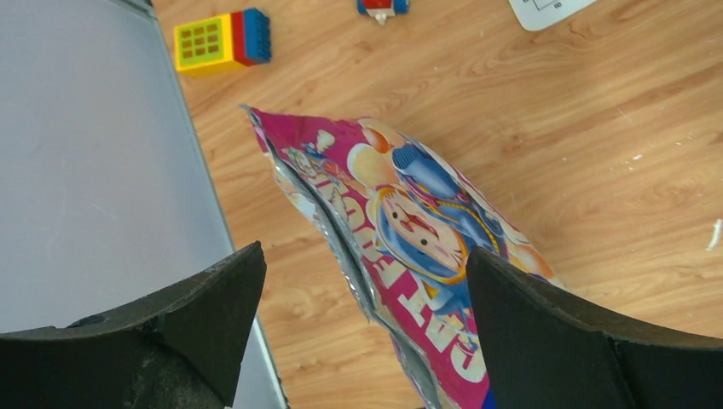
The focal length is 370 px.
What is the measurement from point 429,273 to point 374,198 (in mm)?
61

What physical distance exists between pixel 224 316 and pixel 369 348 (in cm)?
41.8

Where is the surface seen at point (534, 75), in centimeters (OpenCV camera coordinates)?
(18.9, -15.1, 41.7)

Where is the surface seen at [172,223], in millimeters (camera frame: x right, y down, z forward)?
(-279, 22, 523)

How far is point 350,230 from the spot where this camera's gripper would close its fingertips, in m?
0.055

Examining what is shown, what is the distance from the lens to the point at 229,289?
11.0 cm

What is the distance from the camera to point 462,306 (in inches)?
8.77

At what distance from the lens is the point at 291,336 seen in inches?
20.78

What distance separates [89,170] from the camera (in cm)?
43.8

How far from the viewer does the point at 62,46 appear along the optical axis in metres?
0.461

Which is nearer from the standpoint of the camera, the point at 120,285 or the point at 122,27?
the point at 120,285

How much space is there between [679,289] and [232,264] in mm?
462

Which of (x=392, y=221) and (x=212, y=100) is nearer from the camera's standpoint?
(x=392, y=221)

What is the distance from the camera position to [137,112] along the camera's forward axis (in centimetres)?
53.0

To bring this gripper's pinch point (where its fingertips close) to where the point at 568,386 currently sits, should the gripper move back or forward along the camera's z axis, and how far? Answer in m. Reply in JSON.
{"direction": "back", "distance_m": 0.075}

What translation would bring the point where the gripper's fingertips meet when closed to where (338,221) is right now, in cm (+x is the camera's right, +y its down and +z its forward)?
(-1.5, -1.1, 4.7)

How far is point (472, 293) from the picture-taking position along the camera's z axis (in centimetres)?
14.0

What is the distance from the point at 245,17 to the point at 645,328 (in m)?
0.546

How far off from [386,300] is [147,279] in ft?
1.318

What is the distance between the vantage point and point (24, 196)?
1.211 ft

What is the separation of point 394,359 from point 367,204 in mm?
321

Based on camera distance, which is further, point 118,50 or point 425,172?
point 118,50

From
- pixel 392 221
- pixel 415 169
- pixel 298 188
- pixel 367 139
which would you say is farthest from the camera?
pixel 415 169

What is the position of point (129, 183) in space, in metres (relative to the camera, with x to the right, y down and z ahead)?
(-0.314, -0.032, 0.481)

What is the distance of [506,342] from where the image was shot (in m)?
0.107

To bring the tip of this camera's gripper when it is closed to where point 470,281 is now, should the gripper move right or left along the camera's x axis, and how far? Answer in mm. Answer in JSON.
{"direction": "right", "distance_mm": 41}

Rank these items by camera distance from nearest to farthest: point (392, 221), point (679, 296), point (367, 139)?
point (392, 221)
point (367, 139)
point (679, 296)
